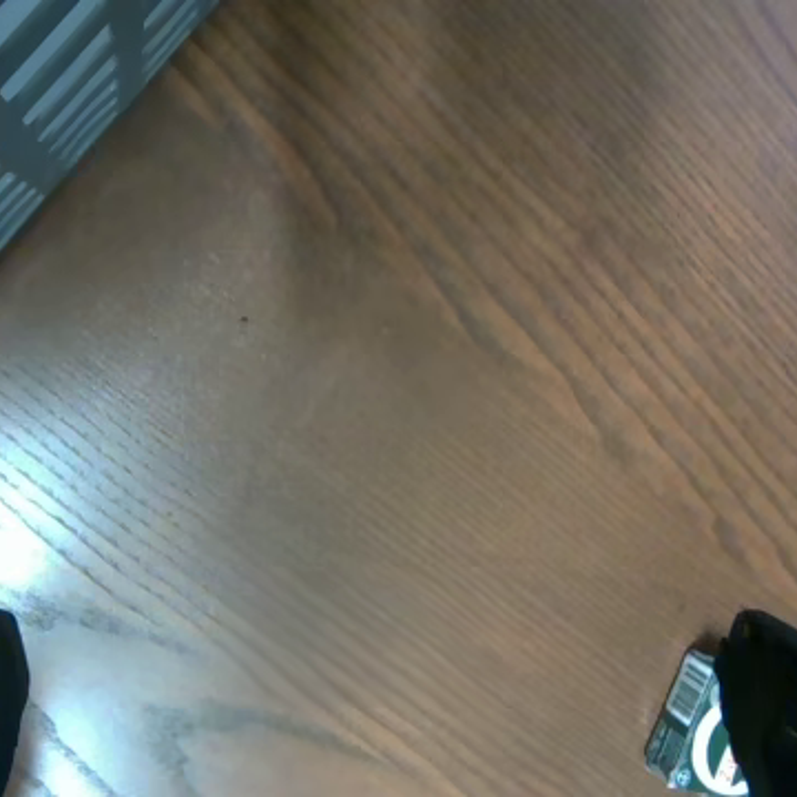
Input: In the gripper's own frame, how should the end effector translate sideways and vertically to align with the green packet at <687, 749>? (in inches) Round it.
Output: Right: 6 inches, down: 9 inches.
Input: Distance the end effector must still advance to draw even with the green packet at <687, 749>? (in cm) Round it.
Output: About 17 centimeters.
